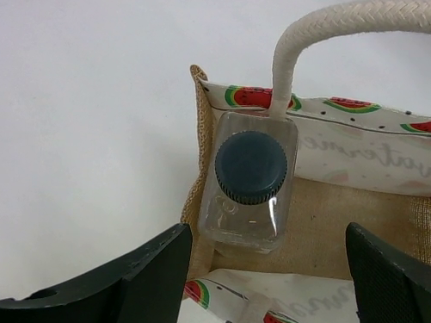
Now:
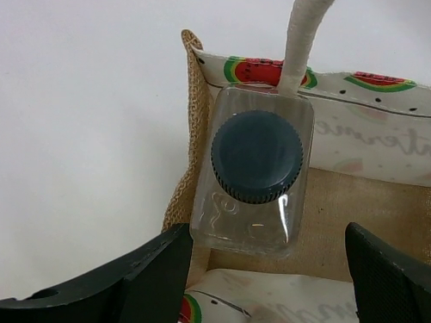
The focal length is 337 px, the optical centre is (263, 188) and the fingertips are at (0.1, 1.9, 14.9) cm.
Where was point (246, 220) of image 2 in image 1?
[243, 218]
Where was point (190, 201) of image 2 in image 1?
[199, 203]
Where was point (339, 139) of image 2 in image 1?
[325, 153]
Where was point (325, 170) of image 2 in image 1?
[316, 181]
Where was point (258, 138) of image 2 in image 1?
[251, 152]
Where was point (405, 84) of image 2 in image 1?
[372, 107]
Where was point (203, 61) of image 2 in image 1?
[208, 89]
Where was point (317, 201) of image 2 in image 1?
[310, 209]
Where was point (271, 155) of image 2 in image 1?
[262, 165]
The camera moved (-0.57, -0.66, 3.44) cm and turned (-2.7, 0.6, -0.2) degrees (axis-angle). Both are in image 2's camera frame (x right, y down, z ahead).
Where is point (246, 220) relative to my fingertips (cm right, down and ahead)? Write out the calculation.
Match in image 1: (243, 218)
Lens distortion: small
Without the rotation = (243, 218) rotated by (2.7, -0.6, 0.2) degrees = (239, 202)
Parallax in y = 202 - 220 = -18 px
Pixels from centre = 202 - 188 = 14 px
Depth = (focal length · move down - pixels from centre · move ahead) / parallax = (337 · (-0.66) - 14 · 3.44) / (-18) = (-222.42 - 48.16) / (-18) = -270.58 / (-18) = 15.0 cm
Right of the camera = (x - centre x) · depth / focal length = (246 - 263) · 15.0 / 337 = -0.8 cm
Down from the camera = (y - centre y) · depth / focal length = (220 - 188) · 15.0 / 337 = 1.4 cm
From the fingertips = (right, down, depth) - fingertips = (-0.8, 1.4, 15.0) - (0.1, 1.9, 14.9) = (-0.9, -0.5, 0.1) cm
Between the fingers? yes
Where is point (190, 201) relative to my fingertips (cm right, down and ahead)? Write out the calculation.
Match in image 1: (199, 203)
Lens distortion: small
Without the rotation = (199, 203) rotated by (2.7, -0.6, 0.2) degrees = (195, 187)
Parallax in y = 187 - 201 = -14 px
Pixels from centre = 187 - 188 = -1 px
Depth = (focal length · move down - pixels from centre · move ahead) / parallax = (337 · (-0.66) - (-1) · 3.44) / (-14) = (-222.42 - (-3.44)) / (-14) = -218.98 / (-14) = 15.6 cm
Right of the camera = (x - centre x) · depth / focal length = (190 - 263) · 15.6 / 337 = -3.4 cm
Down from the camera = (y - centre y) · depth / focal length = (201 - 188) · 15.6 / 337 = 0.6 cm
From the fingertips = (right, down, depth) - fingertips = (-3.4, 0.6, 15.6) - (0.1, 1.9, 14.9) = (-3.5, -1.3, 0.7) cm
Between the fingers? maybe
